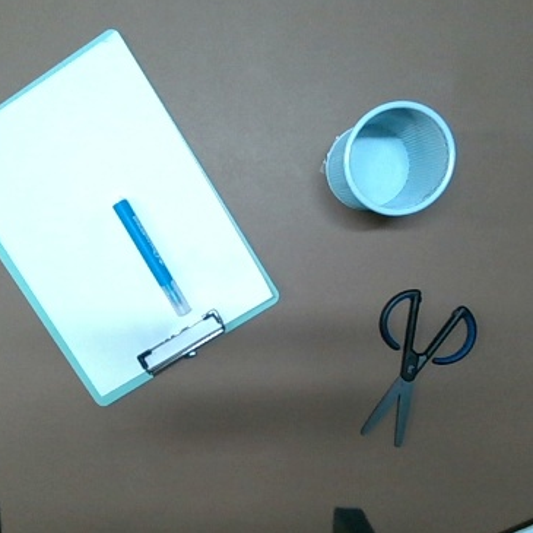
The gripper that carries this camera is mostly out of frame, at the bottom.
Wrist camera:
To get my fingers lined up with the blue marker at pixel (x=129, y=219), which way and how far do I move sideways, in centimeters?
6.4 centimeters left

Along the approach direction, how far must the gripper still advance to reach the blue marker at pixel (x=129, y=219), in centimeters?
around 40.3 centimeters

